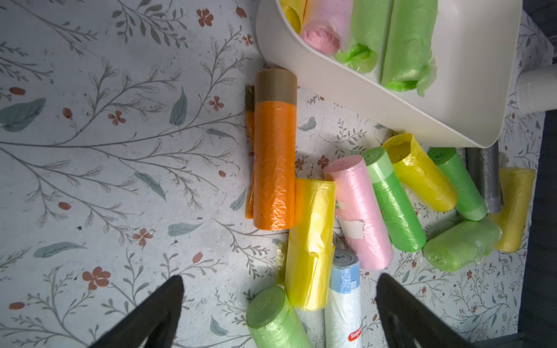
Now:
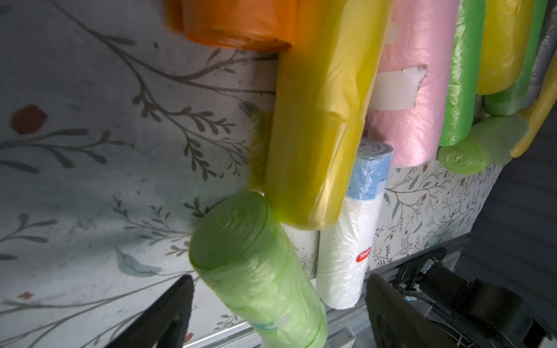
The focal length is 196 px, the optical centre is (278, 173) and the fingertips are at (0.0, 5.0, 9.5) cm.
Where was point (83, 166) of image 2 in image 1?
[208, 274]
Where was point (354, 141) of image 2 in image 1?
[326, 262]
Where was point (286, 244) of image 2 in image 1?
[295, 319]
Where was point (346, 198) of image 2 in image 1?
[333, 291]
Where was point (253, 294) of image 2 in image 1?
[277, 347]
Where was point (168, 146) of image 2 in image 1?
[240, 263]
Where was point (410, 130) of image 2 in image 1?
[367, 249]
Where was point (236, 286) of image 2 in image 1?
[269, 340]
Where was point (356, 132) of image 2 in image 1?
[326, 258]
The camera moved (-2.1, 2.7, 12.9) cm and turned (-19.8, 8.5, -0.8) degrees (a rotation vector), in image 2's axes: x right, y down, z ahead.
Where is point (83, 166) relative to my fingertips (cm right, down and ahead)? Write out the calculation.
Same point in image 1: (208, 274)
Lens distortion: small
With the camera's turn undone = (208, 274) rotated by (19.8, -8.5, 0.8) degrees = (182, 201)
Parallax in x = 182 − 83 = 99 px
Pixels from centre = 182 − 278 = -96 px
Depth = (focal length × move right − pixels from centre × move ahead) ÷ parallax = (196 × (-2.1) − (-96) × 12.9) ÷ 99 = (-411.6 − (-1238.4)) ÷ 99 = 826.8 ÷ 99 = 8.4 cm
Right of the camera = (x − centre x) × depth ÷ focal length = (83 − 278) × 8.4 ÷ 196 = -8.4 cm
Down from the camera = (y − centre y) × depth ÷ focal length = (166 − 173) × 8.4 ÷ 196 = -0.3 cm
Offset = (right, down, depth) − fingertips = (-8.4, -0.3, 8.4) − (0.0, 5.0, 9.5) = (-8.4, -5.3, -1.1) cm
Is that point where the fingertips would close? no
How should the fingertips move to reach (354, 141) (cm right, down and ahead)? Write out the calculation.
Same point in image 1: (326, 262)
Lens distortion: small
With the camera's turn undone = (326, 262) rotated by (19.8, -8.5, 0.8) degrees = (292, 188)
Parallax in x = 292 − 354 = -62 px
Pixels from centre = 292 − 278 = 14 px
Depth = (focal length × move right − pixels from centre × move ahead) ÷ parallax = (196 × (-2.1) − 14 × 12.9) ÷ (-62) = (-411.6 − 180.6) ÷ (-62) = -592.2 ÷ (-62) = 9.6 cm
Right of the camera = (x − centre x) × depth ÷ focal length = (354 − 278) × 9.6 ÷ 196 = 3.7 cm
Down from the camera = (y − centre y) × depth ÷ focal length = (141 − 173) × 9.6 ÷ 196 = -1.6 cm
Offset = (right, down, depth) − fingertips = (3.7, -1.6, 9.6) − (0.0, 5.0, 9.5) = (3.7, -6.6, 0.1) cm
Is that point where the fingertips would close? no
